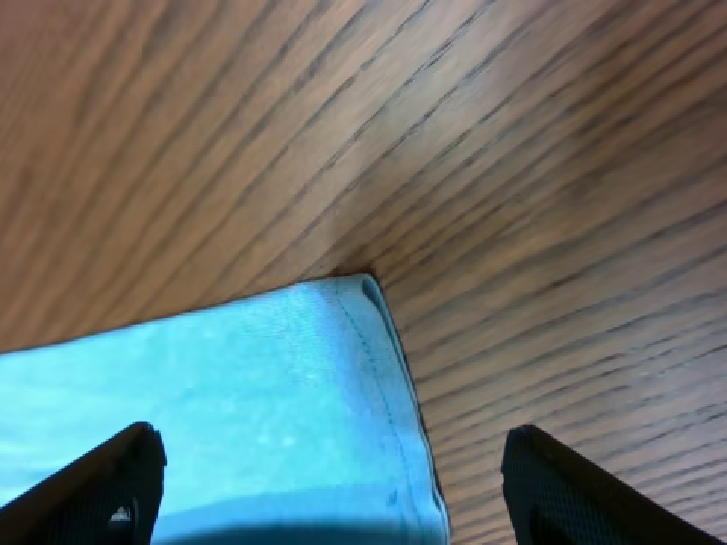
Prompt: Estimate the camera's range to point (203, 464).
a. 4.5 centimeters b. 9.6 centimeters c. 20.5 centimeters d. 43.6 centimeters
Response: c

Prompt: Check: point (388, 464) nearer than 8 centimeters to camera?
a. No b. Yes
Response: a

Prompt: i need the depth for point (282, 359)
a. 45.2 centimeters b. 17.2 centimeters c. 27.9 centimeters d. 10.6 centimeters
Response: b

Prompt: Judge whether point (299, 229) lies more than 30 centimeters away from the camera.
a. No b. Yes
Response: a

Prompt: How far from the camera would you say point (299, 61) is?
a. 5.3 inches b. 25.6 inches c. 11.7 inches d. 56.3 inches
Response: a

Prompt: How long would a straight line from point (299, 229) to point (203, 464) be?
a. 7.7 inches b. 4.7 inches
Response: b

